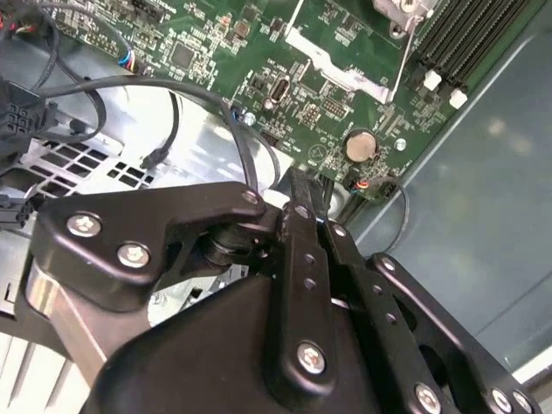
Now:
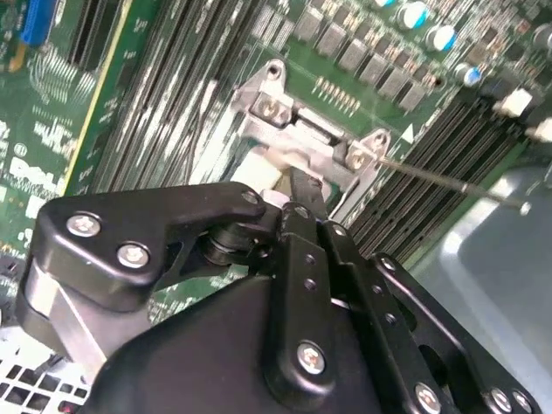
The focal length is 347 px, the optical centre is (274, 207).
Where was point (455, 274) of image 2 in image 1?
out of view
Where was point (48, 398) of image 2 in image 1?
hidden
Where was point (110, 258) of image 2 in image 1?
on the gripper
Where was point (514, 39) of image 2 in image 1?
out of view
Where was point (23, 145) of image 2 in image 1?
out of view
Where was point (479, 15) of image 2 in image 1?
out of view
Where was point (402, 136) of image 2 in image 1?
out of view
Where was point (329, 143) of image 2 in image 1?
out of view
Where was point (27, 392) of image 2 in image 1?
[136, 182]
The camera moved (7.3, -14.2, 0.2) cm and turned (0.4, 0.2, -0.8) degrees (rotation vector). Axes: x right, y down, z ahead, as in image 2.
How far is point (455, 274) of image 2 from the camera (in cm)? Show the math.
Same point in image 1: out of view, so can't triangulate
Estimated depth ≈ 17.1 cm
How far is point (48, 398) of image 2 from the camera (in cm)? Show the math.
Same point in image 1: hidden, so can't triangulate
Estimated depth ≈ 23.5 cm
